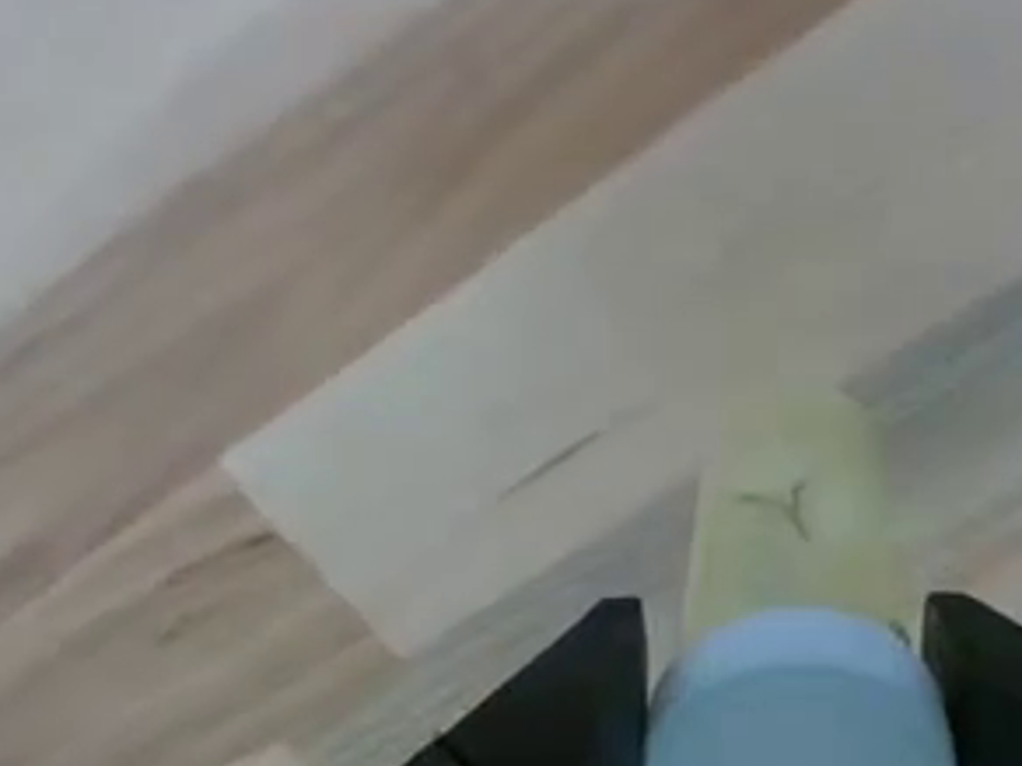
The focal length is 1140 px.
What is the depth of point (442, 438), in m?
0.17
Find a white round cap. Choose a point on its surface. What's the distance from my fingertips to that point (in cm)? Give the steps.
Where the fingertips would meet: at (781, 654), depth ≈ 11.0 cm
White round cap: at (799, 739), depth ≈ 8.8 cm
Forward = object depth − fingertip depth = 8.8 − 11.0 = -2.2 cm
Right of the fingertips ≈ 0.0 cm
Down from the fingertips ≈ 0.3 cm
Total distance = √(forward² + right² + down²) = √((-2.2)² + 0.0² + 0.3²) = 2.2 cm
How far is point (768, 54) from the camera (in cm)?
14.7
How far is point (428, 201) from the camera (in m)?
0.16
